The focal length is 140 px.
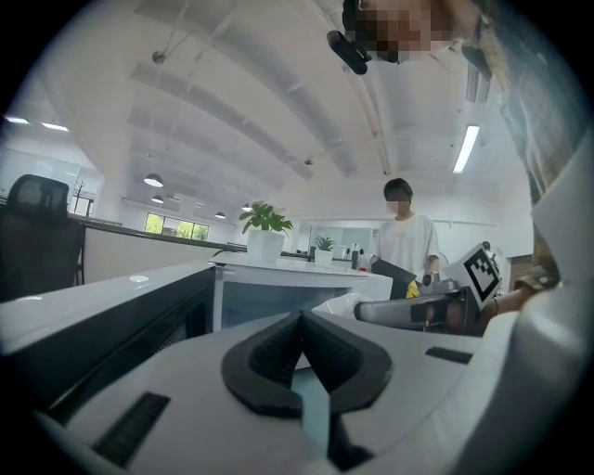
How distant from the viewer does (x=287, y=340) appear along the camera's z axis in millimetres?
81

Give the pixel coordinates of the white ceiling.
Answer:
[278, 93]

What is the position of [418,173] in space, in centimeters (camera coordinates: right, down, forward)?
(303.3, -165.4, 273.3)

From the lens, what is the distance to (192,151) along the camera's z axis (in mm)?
2862

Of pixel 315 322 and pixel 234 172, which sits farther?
pixel 234 172

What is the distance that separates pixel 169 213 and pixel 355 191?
6380mm

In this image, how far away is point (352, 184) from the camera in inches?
146.83

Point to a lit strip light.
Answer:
(466, 149)

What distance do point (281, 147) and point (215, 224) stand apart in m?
3.96

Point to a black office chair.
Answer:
(40, 200)

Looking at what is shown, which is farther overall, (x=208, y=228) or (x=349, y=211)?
(x=208, y=228)

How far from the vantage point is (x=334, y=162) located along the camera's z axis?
3.19 metres

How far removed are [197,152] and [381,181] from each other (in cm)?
507.6

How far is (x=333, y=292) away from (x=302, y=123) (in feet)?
10.24

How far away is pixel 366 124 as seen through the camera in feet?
6.68

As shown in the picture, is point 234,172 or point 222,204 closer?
point 234,172

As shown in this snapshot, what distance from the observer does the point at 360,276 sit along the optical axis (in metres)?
0.32

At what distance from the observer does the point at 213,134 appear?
2.55m

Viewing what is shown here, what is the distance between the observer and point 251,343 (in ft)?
0.19

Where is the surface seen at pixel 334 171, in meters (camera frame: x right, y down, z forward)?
(0.996, -1.890, 3.616)
